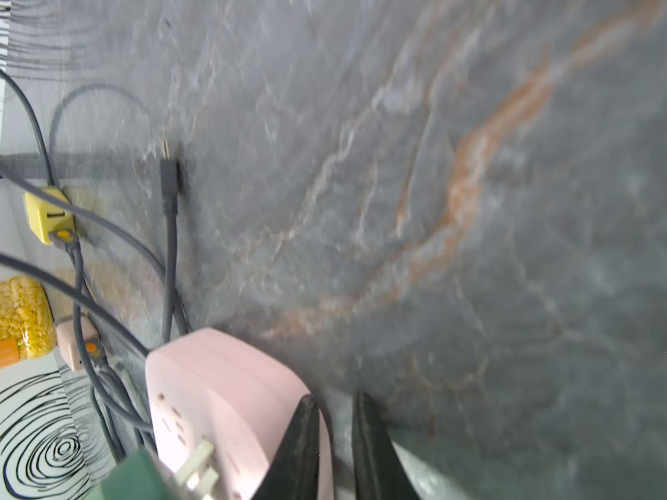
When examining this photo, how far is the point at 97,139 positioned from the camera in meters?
0.204

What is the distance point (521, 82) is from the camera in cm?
5.6

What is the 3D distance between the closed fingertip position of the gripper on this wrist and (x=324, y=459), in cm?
2.3

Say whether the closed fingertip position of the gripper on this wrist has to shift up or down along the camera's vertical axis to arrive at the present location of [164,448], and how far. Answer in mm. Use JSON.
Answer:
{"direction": "down", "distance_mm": 38}

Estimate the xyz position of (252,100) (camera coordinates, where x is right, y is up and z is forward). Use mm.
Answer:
(-30, 51, 103)

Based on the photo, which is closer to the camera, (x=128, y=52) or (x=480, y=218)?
(x=480, y=218)

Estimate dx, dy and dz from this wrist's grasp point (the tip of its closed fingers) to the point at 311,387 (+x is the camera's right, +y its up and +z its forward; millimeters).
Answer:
(-10, -1, 16)

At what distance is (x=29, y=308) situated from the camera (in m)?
0.446

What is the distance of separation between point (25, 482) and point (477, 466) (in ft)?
2.771

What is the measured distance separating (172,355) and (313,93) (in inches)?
4.36

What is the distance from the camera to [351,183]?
84 mm

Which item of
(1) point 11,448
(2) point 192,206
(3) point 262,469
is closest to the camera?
(3) point 262,469

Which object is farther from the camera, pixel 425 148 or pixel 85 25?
pixel 85 25

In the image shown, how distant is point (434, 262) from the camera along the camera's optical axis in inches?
2.88

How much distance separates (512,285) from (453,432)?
4.4 cm

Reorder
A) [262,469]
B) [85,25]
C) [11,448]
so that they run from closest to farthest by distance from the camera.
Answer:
1. [262,469]
2. [85,25]
3. [11,448]

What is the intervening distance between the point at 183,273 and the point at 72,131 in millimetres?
186

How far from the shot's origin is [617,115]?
4.9 centimetres

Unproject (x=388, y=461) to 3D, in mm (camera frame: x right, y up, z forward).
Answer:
(13, -47, 66)

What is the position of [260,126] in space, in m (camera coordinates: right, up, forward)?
(-0.027, 0.042, 0.102)

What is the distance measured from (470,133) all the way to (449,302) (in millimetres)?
39

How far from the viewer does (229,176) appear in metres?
0.119

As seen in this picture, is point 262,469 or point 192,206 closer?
point 262,469

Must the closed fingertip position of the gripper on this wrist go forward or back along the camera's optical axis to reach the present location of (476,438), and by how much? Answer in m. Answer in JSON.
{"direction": "back", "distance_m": 0.020}

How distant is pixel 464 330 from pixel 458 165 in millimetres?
39

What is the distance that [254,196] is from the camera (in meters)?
0.111

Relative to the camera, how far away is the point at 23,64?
29.4cm
